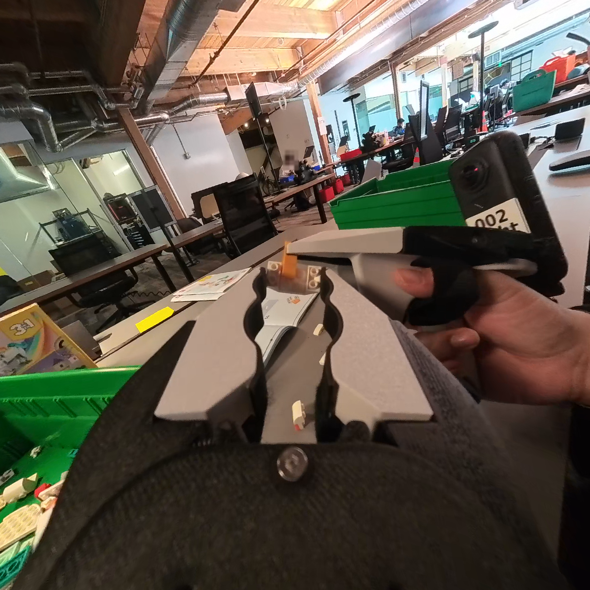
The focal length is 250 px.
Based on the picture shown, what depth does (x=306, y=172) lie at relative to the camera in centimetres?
353.6

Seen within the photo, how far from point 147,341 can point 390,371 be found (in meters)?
0.507

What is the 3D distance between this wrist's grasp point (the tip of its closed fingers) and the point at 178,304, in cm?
53.1

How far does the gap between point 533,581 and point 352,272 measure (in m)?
0.145

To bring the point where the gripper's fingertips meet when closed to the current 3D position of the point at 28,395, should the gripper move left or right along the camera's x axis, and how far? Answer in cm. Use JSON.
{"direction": "left", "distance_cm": 27.0}

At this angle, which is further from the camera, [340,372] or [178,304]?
[178,304]

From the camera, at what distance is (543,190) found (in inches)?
23.99

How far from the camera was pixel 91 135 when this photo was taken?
4.705 metres

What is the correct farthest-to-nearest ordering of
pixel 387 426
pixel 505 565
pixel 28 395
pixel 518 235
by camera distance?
pixel 28 395, pixel 518 235, pixel 387 426, pixel 505 565

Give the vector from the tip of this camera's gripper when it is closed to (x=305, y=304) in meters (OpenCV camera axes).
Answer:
(0.016, 0.030, 0.237)

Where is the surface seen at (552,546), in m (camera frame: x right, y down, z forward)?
(0.123, 0.121, 0.119)

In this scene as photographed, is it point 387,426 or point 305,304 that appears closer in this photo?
point 387,426

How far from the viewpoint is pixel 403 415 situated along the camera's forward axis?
0.207 ft

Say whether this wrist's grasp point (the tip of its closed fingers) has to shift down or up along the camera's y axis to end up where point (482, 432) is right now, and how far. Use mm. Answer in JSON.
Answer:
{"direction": "down", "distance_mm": 48}

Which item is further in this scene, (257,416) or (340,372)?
(257,416)

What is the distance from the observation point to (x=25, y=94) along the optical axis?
3167mm

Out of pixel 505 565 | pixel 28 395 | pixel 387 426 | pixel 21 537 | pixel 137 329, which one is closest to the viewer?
pixel 505 565

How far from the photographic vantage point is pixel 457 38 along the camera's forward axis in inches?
190.52

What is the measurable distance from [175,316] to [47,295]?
193.1 centimetres

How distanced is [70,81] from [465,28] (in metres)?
6.834

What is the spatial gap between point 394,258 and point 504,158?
0.116m

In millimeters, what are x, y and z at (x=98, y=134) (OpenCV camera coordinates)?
(-3780, -3095, 4762)

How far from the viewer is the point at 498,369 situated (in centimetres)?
15.7

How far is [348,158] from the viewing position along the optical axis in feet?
14.408

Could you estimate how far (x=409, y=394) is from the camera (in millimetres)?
68

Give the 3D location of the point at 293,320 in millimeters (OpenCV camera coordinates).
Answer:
(-2, 37, 364)

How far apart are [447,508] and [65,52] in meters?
5.865
